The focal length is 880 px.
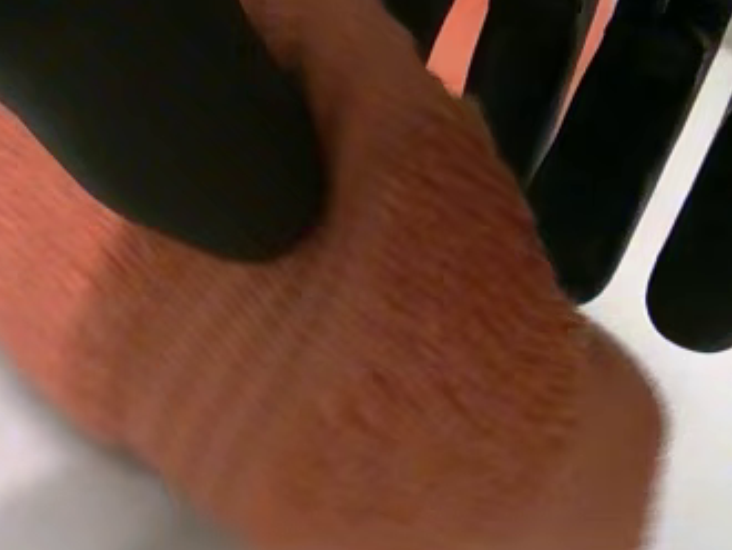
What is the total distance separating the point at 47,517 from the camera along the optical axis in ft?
0.474

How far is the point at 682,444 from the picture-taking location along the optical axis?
226 millimetres

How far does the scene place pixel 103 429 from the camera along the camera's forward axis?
0.498 ft

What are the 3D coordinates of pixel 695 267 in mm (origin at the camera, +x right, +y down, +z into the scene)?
(45, -1, 118)

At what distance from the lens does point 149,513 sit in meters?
0.152

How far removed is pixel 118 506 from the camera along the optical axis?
0.151 meters

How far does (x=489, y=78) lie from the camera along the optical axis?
0.494ft

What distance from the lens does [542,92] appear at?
148 mm

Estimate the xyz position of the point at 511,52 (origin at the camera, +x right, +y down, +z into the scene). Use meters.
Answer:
(0.024, -0.037, 0.147)

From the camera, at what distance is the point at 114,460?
15.7cm

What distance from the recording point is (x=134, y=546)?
0.479 feet
